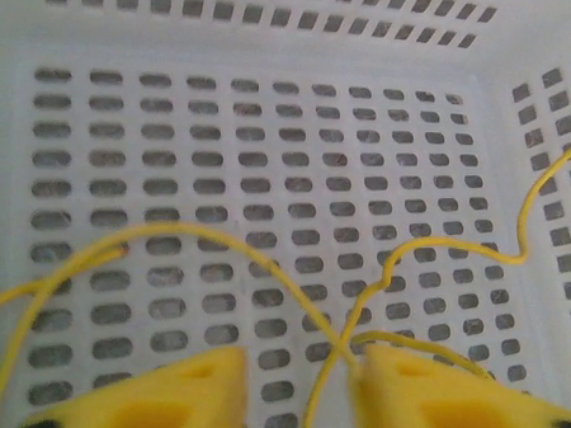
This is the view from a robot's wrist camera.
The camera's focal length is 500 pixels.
Guess how far pixel x=306, y=386 is from the lens. Round it.
roughly 6 in
distance camera pixel x=374, y=241
Round it.
roughly 7 in
Depth of pixel x=202, y=194 from the viewer? Round it.
roughly 6 in
Pixel x=322, y=321: more than 4.1 in from the lens or not? Yes or no?
yes
